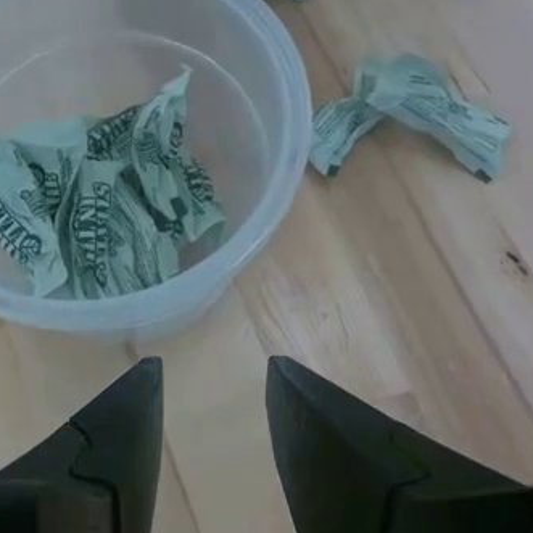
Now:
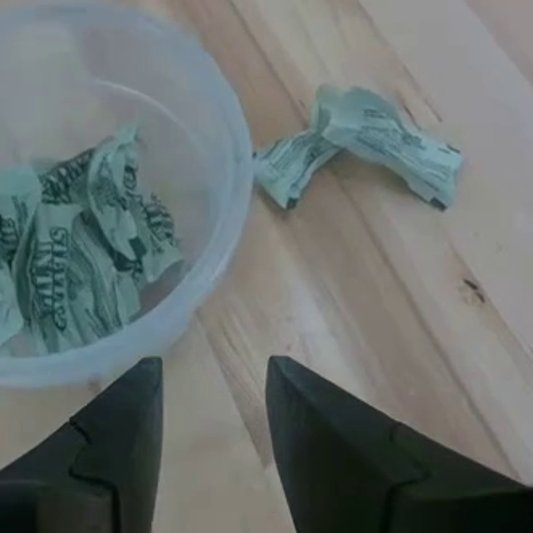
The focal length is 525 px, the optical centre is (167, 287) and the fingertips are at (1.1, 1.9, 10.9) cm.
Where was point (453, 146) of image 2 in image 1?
[499, 117]
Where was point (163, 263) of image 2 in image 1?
[203, 224]
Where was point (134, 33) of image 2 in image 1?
out of view
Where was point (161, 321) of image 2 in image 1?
[201, 279]
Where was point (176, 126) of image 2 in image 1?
[229, 85]
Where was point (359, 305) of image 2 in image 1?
[399, 275]
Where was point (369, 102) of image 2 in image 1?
[416, 68]
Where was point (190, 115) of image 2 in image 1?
[244, 68]
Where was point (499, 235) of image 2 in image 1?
out of view
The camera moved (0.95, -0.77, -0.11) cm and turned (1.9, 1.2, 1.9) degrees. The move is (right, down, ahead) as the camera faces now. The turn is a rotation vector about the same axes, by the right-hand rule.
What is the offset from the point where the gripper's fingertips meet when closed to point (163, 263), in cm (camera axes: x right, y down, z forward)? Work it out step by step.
In image 1: (203, 224)
Lens distortion: small
With the camera's turn undone = (203, 224) rotated by (-1.9, -1.2, -1.9) degrees = (190, 241)
Parallax in x = 190 − 163 = 27 px
Pixels from centre = 190 − 167 = 23 px
Depth = (focal length × move right − pixels from centre × move ahead) ÷ parallax = (525 × 0.95 − 23 × (-0.11)) ÷ 27 = (498.75 − (-2.53)) ÷ 27 = 501.28 ÷ 27 = 18.6 cm
Right of the camera = (x − centre x) × depth ÷ focal length = (163 − 167) × 18.6 ÷ 525 = -0.1 cm
Down from the camera = (y − centre y) × depth ÷ focal length = (263 − 287) × 18.6 ÷ 525 = -0.9 cm
From the fingertips = (right, down, depth) − fingertips = (-0.1, -0.9, 18.6) − (1.1, 1.9, 10.9) = (-1.2, -2.8, 7.7) cm
Would the fingertips close on that exact spot? no
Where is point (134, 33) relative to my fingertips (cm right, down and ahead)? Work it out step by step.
In image 1: out of view, so can't triangulate
Depth ≈ 14.0 cm
Right of the camera = (x − centre x) × depth ÷ focal length = (134 − 167) × 14.0 ÷ 525 = -0.9 cm
Down from the camera = (y − centre y) × depth ÷ focal length = (33 − 287) × 14.0 ÷ 525 = -6.8 cm
From the fingertips = (right, down, depth) − fingertips = (-0.9, -6.8, 14.0) − (1.1, 1.9, 10.9) = (-2.0, -8.7, 3.1) cm
Would the fingertips close on that exact spot? no
